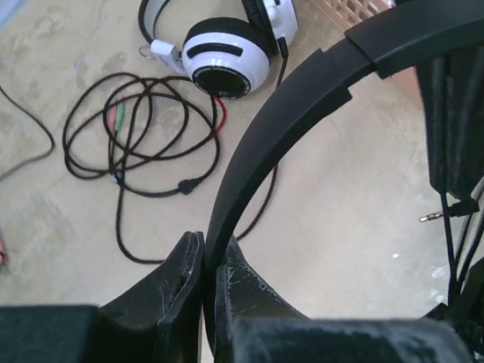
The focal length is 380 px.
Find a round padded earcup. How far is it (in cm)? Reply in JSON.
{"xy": [225, 24], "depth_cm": 38.8}
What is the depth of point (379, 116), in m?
0.447
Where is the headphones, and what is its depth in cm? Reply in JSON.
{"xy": [231, 48], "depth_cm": 38.5}
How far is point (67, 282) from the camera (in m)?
0.433
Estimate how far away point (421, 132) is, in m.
0.437
